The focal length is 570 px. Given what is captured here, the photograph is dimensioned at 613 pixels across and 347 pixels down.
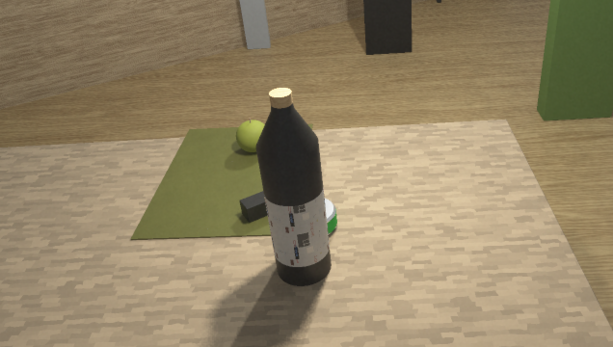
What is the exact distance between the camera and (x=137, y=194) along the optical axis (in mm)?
1154

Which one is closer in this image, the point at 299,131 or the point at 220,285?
the point at 299,131

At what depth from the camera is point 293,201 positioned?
0.80m

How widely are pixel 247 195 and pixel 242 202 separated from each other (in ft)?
0.25

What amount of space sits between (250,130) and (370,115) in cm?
154.1

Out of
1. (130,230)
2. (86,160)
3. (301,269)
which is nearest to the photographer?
(301,269)

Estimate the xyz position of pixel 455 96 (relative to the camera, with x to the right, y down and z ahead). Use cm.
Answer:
(73.2, -37.7, 274.1)

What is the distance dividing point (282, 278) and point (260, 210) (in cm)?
16.9

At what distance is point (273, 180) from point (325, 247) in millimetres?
154

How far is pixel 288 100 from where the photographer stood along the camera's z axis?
2.461ft

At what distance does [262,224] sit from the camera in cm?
102.6

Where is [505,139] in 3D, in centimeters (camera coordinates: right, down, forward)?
(42.5, -7.3, 118.5)

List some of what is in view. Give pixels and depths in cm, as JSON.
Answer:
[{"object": "bottle", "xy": [294, 193], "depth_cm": 79.2}]

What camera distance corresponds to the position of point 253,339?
81.3 centimetres

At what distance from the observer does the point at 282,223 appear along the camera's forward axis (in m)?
0.82

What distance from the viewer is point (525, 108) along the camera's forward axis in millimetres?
2574

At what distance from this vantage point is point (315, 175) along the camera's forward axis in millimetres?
798

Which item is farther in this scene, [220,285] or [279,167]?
[220,285]
